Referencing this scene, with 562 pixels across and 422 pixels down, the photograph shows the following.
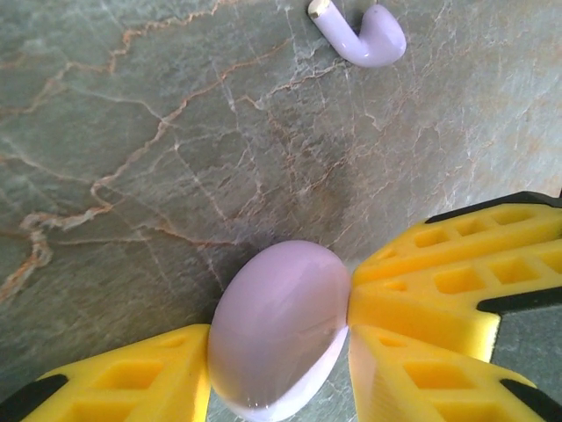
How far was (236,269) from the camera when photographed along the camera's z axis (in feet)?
0.310

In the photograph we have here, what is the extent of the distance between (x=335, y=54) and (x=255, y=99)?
31 mm

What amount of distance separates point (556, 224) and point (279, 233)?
0.253ft

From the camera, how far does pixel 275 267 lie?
0.083 metres

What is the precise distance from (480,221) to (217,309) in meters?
0.086

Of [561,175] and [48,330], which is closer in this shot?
[48,330]

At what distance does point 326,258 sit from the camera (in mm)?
93

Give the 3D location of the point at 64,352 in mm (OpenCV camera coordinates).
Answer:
(-43, 28, 69)

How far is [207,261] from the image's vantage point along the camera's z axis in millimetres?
87

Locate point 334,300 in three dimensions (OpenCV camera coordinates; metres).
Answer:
(0.015, 0.024, 0.093)

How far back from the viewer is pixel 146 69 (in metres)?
0.065

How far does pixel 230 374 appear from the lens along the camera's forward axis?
77 millimetres

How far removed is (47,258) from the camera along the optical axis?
0.204 ft

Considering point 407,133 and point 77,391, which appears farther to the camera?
point 407,133

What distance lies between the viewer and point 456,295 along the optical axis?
0.080m

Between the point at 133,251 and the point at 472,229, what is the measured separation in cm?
10.2

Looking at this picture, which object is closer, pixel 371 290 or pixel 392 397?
pixel 392 397

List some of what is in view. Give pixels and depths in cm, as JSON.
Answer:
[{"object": "lilac earbud", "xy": [379, 42], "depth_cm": 9.3}, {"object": "lilac case", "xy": [277, 330], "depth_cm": 7.8}]
